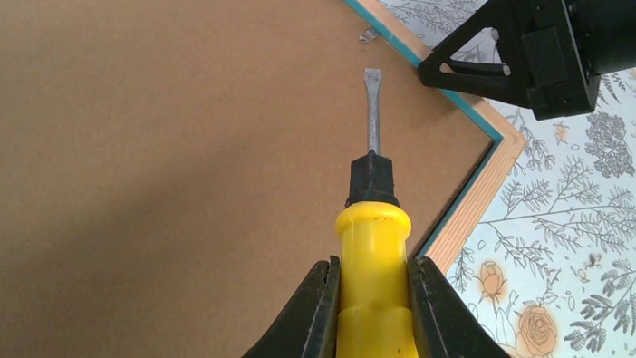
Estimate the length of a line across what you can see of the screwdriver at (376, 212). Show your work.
Actual size ≈ 1.6 cm
Edge pixels: (340, 213), (405, 212)
Apparent size = √((405 - 340)² + (213 - 212)²) = 65 px
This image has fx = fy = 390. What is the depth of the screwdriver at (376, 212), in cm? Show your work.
Depth = focal length · actual size / apparent size = 390 · 1.6 / 65 = 9.6 cm
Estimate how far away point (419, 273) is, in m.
0.081
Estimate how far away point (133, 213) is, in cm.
17.9
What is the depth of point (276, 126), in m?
0.221
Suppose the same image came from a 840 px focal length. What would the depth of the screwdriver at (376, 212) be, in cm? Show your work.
Depth = focal length · actual size / apparent size = 840 · 1.6 / 65 = 20.7 cm
